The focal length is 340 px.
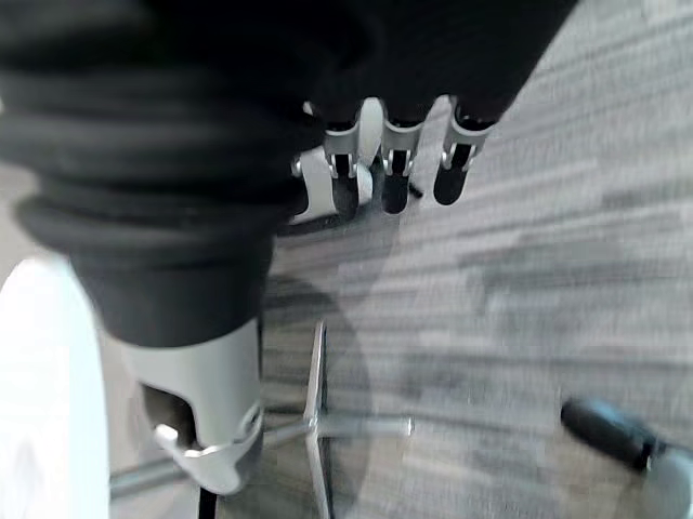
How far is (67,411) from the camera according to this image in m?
0.217

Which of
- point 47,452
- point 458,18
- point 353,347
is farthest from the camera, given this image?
point 353,347

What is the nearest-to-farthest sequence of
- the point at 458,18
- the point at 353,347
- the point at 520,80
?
the point at 458,18
the point at 520,80
the point at 353,347

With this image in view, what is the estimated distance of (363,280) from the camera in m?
0.761

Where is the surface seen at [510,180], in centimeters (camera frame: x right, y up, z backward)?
(33.2, 17.8, -62.1)

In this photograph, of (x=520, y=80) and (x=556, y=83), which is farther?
(x=556, y=83)

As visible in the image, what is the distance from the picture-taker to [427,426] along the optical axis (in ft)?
2.108

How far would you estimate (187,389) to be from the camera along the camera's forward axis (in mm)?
68

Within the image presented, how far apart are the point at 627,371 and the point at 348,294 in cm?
49.9

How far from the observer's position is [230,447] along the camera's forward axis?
8.6cm

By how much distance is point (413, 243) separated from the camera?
706 mm

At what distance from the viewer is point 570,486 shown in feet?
1.685

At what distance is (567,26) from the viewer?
597mm

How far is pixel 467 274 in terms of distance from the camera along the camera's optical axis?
64.1 cm

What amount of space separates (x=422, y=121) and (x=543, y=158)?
23.93 inches

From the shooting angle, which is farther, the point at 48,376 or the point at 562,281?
the point at 562,281

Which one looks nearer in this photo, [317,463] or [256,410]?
[256,410]

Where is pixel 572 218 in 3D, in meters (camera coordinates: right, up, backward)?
(0.403, 0.096, -0.562)

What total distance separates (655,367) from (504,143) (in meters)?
0.436

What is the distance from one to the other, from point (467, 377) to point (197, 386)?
2.092 ft

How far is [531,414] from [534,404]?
1.7cm

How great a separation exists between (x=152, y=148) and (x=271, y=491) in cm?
97.8

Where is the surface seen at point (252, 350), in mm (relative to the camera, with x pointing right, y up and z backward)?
(-17, -17, -75)
